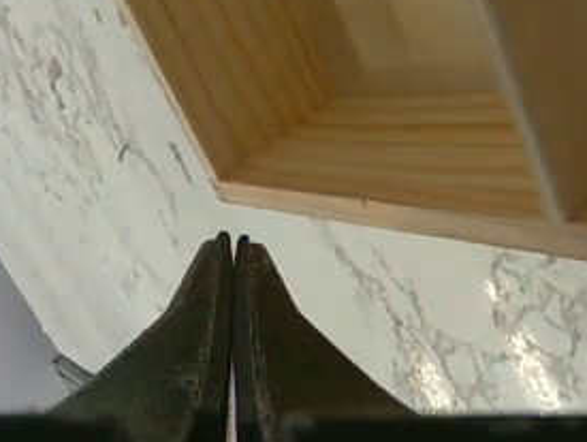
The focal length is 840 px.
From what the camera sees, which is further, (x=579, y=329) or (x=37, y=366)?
(x=37, y=366)

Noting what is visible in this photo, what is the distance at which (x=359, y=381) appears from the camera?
0.289 feet

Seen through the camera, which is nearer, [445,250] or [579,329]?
[579,329]

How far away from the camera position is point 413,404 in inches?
12.77

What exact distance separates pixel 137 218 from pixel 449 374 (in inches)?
8.36

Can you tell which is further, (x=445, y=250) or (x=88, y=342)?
(x=88, y=342)

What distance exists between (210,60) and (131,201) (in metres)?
0.238

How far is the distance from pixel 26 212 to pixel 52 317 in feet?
0.667

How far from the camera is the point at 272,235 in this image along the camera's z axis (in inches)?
13.08

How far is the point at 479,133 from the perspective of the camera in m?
0.174

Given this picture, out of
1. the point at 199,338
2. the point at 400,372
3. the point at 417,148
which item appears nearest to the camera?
the point at 199,338

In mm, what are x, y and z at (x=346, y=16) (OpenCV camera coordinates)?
(14, -53, 212)

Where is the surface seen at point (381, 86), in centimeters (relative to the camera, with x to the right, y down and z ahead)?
(2.3, -3.5, 21.9)

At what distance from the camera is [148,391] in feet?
0.275

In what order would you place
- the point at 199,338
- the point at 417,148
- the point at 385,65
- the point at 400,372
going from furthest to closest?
the point at 400,372
the point at 385,65
the point at 417,148
the point at 199,338

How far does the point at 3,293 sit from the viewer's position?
36.80 inches

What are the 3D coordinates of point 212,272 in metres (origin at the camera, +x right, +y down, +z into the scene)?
(-0.012, 0.007, 0.125)

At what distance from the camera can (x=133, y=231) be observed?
1.522 feet

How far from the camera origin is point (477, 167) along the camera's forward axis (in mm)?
161

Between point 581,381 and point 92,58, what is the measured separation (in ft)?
0.791

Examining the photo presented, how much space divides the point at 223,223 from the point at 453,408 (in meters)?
0.124

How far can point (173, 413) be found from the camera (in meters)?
0.077

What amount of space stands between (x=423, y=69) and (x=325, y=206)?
0.153ft
